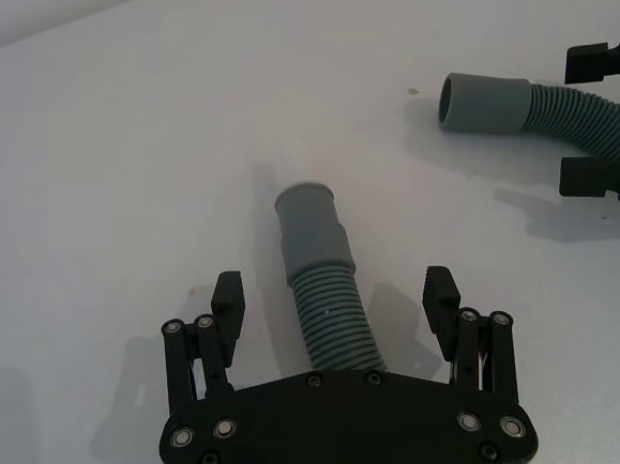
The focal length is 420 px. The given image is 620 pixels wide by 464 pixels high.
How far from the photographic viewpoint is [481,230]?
0.198 metres

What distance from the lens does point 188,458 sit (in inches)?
3.62

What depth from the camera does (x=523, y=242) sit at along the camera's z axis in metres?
0.198

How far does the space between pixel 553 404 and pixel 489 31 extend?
250 millimetres

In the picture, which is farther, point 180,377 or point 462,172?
point 462,172

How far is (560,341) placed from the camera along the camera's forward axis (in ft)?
0.566

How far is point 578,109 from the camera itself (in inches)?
8.07

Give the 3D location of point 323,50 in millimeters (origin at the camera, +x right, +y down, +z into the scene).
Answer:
(9, -112, 261)

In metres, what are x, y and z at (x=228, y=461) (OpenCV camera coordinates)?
(-0.018, 0.050, 0.091)

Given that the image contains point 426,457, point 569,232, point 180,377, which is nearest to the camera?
point 426,457

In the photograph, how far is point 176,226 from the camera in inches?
8.02

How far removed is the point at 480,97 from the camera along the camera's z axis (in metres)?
0.210

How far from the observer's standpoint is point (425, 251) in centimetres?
18.9

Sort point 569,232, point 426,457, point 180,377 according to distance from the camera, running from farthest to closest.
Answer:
point 569,232 → point 180,377 → point 426,457

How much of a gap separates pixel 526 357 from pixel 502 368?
0.182ft

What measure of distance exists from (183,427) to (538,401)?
0.132 metres

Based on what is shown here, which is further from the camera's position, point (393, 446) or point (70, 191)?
point (70, 191)

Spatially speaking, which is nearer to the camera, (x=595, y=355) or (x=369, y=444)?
(x=369, y=444)

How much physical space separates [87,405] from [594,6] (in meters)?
0.437

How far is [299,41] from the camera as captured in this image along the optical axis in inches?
10.44

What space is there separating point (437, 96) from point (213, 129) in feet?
0.428

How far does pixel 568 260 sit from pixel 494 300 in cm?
5.0

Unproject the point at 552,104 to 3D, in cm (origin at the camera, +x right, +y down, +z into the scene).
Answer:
(12.2, -6.4, 20.7)
